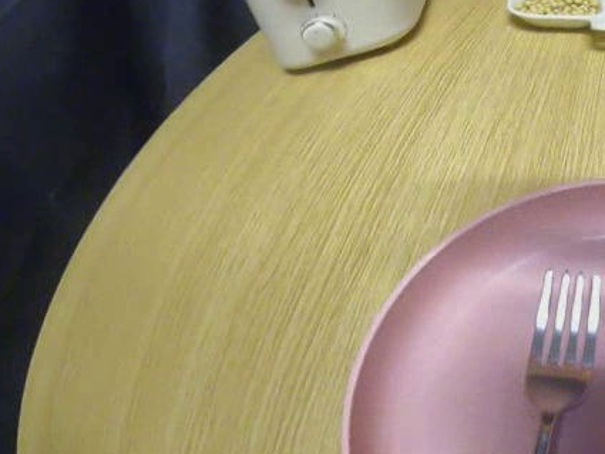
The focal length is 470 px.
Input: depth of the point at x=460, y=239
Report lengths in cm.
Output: Around 17.6 centimeters.
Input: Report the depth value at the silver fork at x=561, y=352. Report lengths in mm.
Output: It's roughly 150 millimeters from the lens.
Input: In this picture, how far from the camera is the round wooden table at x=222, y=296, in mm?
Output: Estimated at 282 millimeters.
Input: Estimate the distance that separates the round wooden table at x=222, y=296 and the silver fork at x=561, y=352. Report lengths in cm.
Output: Estimated: 19.8 centimeters.
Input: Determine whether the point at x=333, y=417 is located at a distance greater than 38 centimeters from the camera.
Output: no
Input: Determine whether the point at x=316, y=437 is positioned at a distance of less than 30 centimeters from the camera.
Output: yes
